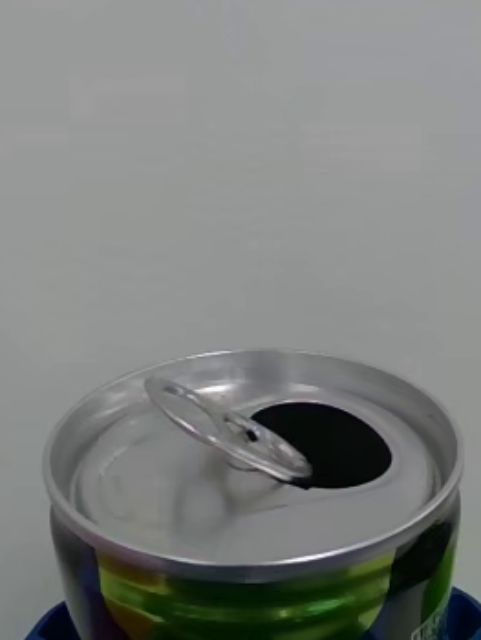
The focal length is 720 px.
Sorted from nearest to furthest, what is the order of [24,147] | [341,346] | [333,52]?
[24,147] < [333,52] < [341,346]

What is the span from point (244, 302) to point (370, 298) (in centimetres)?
4.2

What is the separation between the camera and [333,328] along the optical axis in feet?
0.721

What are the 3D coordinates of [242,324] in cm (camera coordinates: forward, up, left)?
(20.8, -0.2, -0.1)

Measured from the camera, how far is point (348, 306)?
0.219 meters

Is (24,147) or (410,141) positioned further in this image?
(410,141)

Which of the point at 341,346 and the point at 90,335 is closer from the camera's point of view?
the point at 90,335

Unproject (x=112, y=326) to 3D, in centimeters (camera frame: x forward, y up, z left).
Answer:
(19.4, -0.2, 3.4)

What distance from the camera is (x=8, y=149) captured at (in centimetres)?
17.2

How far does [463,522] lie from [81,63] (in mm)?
210

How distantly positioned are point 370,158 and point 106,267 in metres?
0.080

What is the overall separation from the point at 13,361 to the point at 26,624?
8.5 centimetres

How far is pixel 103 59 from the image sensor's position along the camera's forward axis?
0.173 metres

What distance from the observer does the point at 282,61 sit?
0.619 ft

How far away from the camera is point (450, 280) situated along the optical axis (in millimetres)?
230

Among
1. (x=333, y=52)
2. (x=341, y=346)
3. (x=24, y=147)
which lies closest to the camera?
(x=24, y=147)

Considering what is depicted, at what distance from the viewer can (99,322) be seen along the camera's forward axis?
19.2cm

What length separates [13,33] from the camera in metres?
0.165

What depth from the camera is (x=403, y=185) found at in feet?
0.699

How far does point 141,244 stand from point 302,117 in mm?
55

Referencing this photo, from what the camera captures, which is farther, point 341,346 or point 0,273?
point 341,346

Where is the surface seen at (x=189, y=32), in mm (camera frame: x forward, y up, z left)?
(178, 69, 12)
